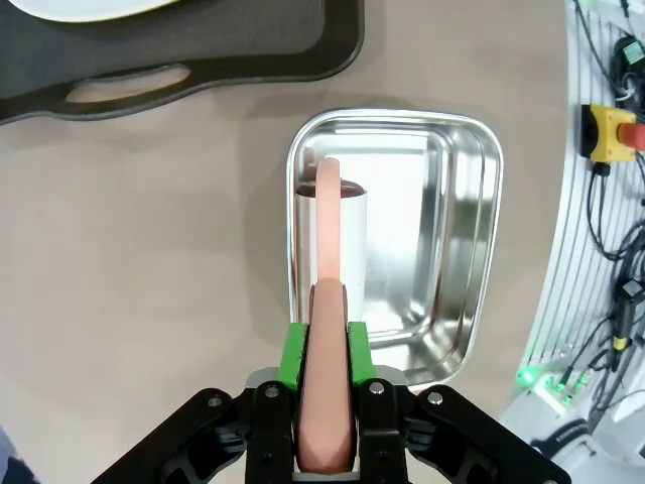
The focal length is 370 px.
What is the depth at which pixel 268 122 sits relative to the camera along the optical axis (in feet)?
0.729

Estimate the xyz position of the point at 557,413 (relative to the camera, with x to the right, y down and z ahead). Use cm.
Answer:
(40.2, 28.3, 48.6)

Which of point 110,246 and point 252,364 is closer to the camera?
point 110,246

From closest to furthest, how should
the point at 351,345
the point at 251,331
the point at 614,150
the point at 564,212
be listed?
the point at 351,345 → the point at 251,331 → the point at 614,150 → the point at 564,212

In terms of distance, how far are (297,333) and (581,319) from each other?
64.0cm

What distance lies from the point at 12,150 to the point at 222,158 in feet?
0.542

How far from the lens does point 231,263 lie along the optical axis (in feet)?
0.817

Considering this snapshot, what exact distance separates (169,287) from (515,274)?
0.941ft

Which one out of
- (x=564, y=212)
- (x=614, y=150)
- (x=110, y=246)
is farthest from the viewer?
(x=564, y=212)

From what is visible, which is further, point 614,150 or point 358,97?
point 614,150

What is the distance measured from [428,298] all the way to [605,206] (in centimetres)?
43.8

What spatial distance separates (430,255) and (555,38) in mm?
220

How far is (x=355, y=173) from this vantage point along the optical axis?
24.1cm

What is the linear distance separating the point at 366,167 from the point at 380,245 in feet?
0.190

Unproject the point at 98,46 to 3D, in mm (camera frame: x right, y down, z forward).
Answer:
(-146, -131, 182)

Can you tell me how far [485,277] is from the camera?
0.220 m

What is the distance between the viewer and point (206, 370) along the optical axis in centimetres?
27.5

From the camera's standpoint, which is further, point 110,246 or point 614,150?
point 614,150

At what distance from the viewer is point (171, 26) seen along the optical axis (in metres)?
0.188

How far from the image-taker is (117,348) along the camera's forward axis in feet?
0.838

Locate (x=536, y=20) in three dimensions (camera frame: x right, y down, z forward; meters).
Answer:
(0.175, -0.185, 0.220)

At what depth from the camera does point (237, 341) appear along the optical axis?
270 mm

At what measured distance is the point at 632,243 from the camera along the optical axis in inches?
19.84
